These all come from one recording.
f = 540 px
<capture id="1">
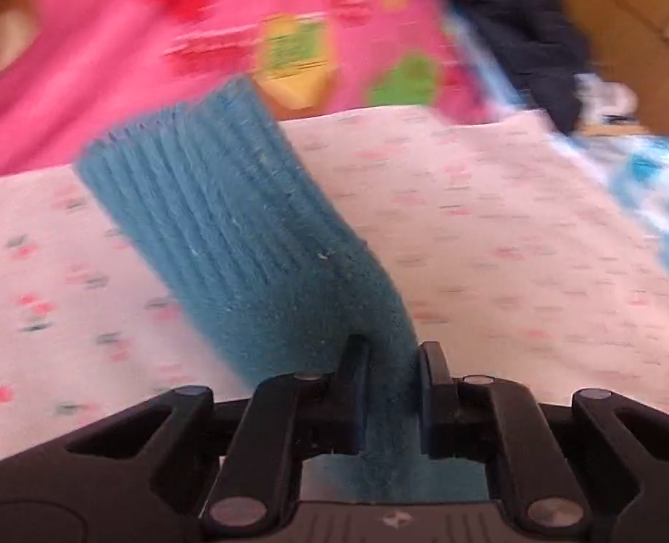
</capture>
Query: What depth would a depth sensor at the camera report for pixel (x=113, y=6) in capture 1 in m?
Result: Approx. 0.222 metres.
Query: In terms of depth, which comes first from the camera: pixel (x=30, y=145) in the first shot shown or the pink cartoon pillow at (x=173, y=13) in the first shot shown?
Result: Pixel (x=30, y=145) in the first shot shown.
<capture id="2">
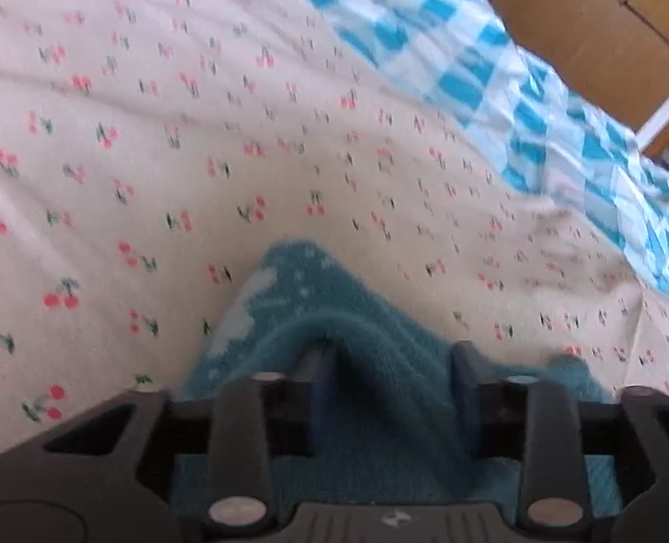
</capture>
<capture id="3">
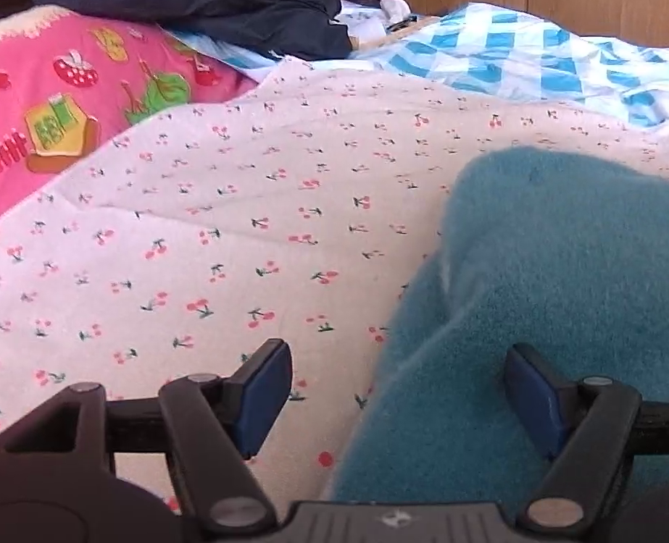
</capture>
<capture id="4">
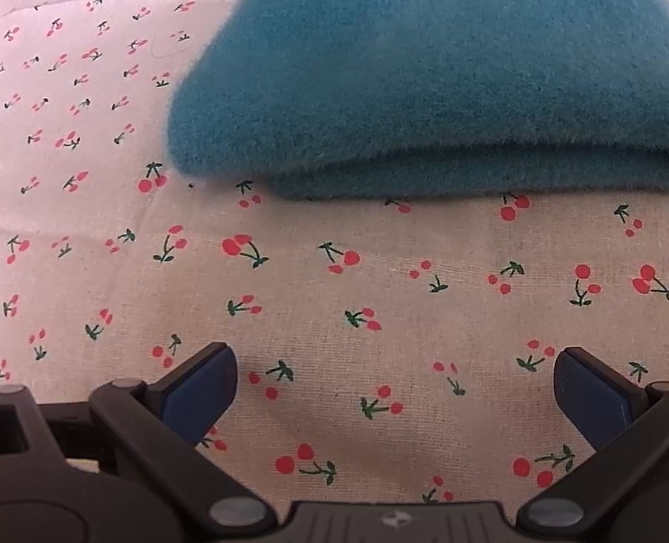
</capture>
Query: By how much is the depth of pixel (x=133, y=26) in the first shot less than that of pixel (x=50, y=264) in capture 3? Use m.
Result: 0.083 metres.
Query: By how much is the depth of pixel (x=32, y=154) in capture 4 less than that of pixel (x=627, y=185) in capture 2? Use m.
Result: 0.339 metres.
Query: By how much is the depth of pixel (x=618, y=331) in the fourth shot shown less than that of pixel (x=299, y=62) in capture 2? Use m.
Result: 0.227 metres.
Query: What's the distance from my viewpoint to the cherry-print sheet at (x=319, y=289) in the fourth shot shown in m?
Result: Approx. 0.183 metres.
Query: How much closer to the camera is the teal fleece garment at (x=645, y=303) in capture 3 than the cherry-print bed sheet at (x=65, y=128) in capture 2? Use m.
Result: 0.074 metres.
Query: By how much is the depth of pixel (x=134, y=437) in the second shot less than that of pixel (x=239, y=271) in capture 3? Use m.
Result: 0.220 metres.
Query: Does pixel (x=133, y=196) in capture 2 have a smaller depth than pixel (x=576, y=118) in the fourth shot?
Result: No.
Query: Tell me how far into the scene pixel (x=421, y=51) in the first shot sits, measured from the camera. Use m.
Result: Approx. 0.427 metres.
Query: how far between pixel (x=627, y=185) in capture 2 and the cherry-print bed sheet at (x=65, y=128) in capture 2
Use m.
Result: Approx. 0.615 metres.
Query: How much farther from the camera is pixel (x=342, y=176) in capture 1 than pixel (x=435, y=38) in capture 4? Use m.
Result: 0.130 metres.
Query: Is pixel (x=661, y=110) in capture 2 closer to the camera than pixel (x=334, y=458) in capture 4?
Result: No.
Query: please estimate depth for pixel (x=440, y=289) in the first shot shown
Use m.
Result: Approx. 0.282 metres.
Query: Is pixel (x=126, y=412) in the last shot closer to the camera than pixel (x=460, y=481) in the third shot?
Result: Yes.
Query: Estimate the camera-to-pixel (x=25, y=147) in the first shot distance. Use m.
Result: Approx. 0.201 metres.
